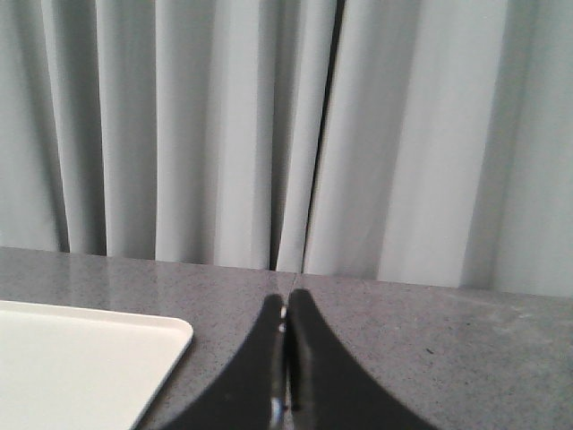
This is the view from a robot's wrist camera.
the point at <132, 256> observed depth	30 inches
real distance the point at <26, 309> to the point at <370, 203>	19 inches
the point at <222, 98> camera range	26 inches
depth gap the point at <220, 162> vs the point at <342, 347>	23 inches
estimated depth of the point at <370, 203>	27 inches
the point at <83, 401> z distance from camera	15 inches
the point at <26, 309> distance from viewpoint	20 inches
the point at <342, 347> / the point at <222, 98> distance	24 inches
